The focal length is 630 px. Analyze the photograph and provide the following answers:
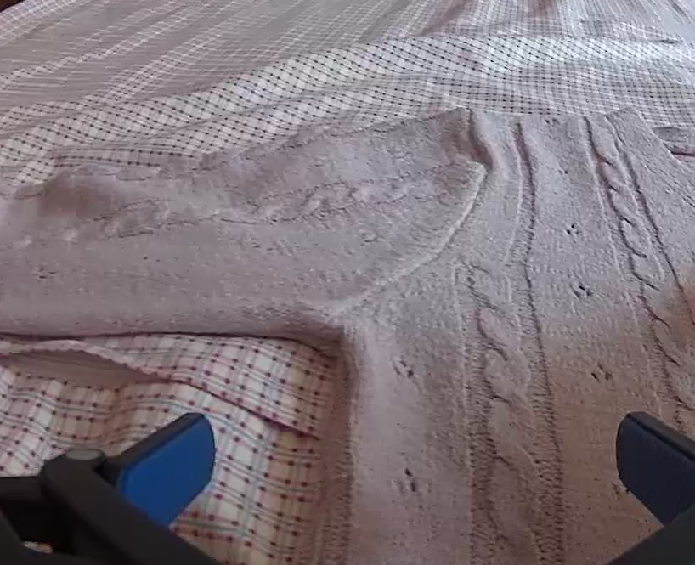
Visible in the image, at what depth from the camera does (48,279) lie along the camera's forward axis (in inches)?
10.17

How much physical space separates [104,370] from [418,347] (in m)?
0.12

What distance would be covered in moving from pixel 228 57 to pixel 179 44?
68 mm

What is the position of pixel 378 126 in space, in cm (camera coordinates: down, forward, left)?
(-9.2, 36.5, -1.7)

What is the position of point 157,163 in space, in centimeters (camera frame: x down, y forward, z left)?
(-6.8, 34.9, 11.0)

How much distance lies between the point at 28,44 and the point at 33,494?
565 millimetres

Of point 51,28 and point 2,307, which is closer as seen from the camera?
point 2,307

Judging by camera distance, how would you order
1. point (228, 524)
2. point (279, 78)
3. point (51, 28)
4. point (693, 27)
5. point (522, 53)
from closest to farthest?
point (228, 524), point (279, 78), point (522, 53), point (51, 28), point (693, 27)

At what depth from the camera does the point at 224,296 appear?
24.8 centimetres

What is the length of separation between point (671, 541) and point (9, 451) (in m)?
0.21

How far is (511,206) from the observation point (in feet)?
1.03

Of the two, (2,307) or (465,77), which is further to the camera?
(465,77)

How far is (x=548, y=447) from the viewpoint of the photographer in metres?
0.20

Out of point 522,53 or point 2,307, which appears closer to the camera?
point 2,307

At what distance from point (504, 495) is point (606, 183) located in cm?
21.7

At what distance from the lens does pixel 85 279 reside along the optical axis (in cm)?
25.7

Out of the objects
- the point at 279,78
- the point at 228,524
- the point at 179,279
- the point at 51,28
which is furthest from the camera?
the point at 51,28

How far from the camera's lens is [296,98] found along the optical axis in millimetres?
409

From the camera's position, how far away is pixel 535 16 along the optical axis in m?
0.58

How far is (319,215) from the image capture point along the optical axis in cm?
30.5

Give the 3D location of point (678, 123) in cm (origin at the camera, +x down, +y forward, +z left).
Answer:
(-11.8, 41.1, -24.3)

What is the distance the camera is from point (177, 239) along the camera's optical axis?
0.28 metres

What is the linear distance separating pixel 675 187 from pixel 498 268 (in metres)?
0.14
